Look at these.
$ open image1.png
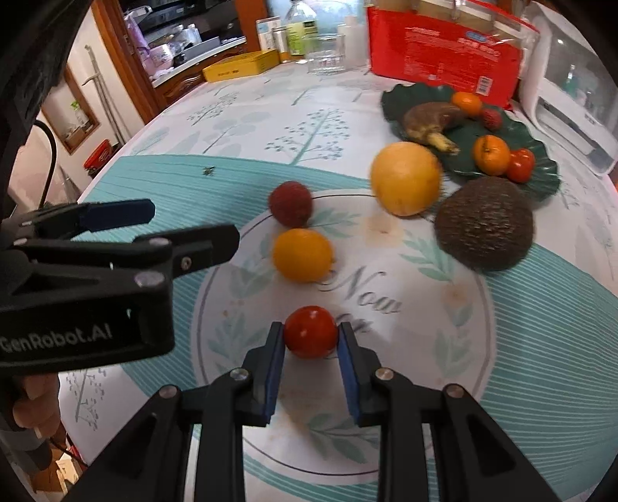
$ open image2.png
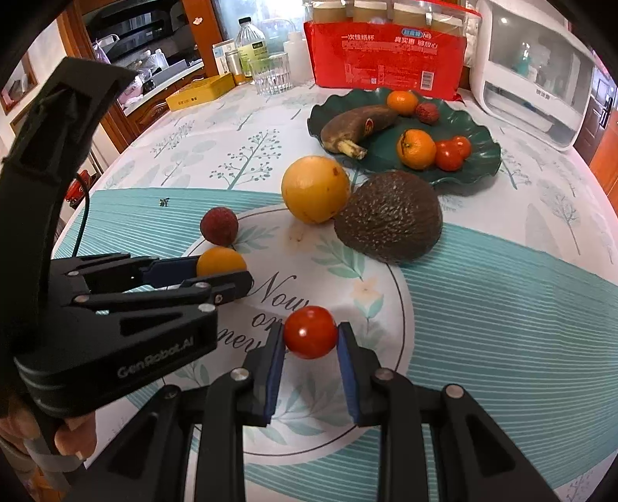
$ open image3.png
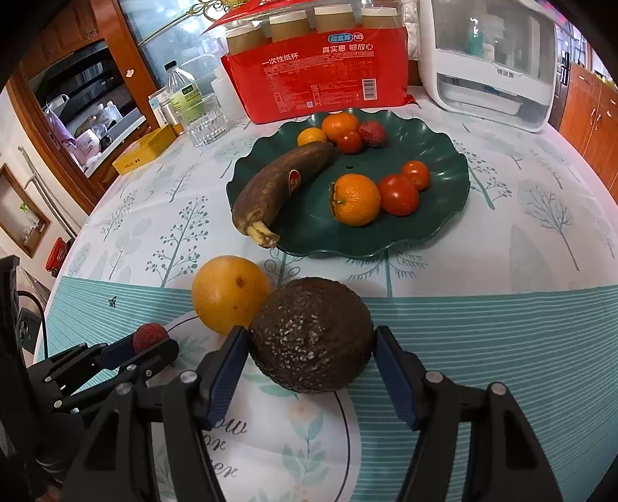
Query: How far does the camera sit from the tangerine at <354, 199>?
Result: 16.5 cm
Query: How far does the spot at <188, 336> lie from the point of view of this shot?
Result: 16.7 cm
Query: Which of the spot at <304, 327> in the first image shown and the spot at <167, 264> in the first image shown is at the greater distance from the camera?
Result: the spot at <304, 327> in the first image shown
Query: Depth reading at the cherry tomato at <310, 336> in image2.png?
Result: 10.3 cm
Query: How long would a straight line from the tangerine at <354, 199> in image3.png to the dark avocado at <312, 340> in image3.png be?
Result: 10.8 cm
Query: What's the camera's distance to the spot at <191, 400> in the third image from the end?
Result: 6.1 cm
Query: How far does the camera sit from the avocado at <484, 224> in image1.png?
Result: 10.6 cm
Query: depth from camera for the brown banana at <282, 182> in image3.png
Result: 19.3 cm
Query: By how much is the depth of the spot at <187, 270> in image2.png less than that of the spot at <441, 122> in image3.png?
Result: 13.0 cm
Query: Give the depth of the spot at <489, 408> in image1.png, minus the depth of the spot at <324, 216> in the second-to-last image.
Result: -9.1 cm
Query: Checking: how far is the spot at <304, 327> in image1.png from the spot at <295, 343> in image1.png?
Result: 0.9 cm
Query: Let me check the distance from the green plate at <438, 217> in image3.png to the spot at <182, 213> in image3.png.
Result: 28.0 cm
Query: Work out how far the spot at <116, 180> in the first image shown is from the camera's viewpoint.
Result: 28.7 cm
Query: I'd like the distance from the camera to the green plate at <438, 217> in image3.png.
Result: 15.6 cm
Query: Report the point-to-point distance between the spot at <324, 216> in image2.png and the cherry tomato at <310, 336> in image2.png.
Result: 10.0 cm
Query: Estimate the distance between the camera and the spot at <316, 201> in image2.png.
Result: 16.8 cm
